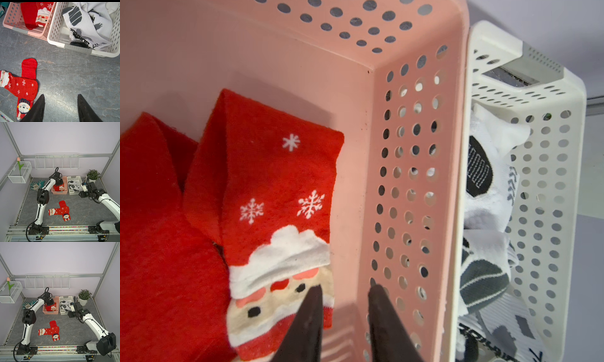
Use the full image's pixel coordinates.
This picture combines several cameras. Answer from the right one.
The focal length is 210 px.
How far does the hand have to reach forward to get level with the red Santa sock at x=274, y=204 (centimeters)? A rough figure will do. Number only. 6
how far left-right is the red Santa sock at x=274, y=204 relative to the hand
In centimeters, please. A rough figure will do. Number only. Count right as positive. -4
